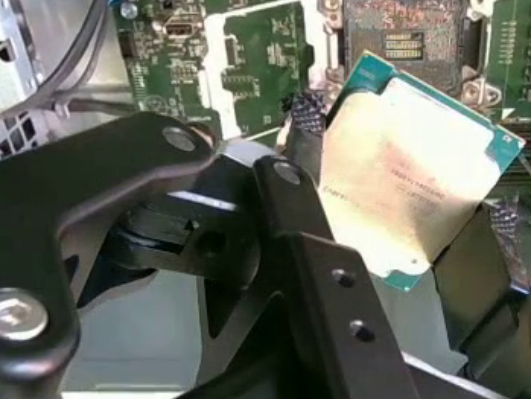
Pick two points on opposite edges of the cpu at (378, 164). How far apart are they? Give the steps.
Real size ≈ 4.1 cm
Opposite edges: (324, 133), (470, 218)
Size in the image = sqrt((470 - 324)^2 + (218 - 133)^2) = 169 px
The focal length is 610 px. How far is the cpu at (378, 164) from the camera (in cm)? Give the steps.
Distance = focal length * real size / size in the image = 610 * 4.1 / 169 = 14.8 cm
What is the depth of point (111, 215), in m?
0.088
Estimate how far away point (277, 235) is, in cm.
9.5
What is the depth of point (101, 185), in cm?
8.5
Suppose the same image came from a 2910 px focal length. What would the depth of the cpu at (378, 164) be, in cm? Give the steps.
Distance = focal length * real size / size in the image = 2910 * 4.1 / 169 = 70.6 cm
